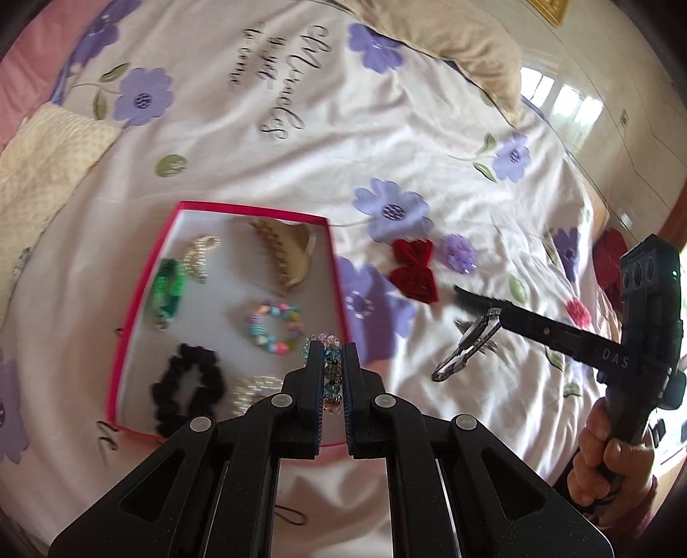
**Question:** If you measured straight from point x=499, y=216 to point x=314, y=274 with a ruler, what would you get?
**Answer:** around 0.565 m

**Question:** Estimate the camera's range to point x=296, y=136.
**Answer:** around 0.442 m

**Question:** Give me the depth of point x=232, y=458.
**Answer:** around 0.053 m

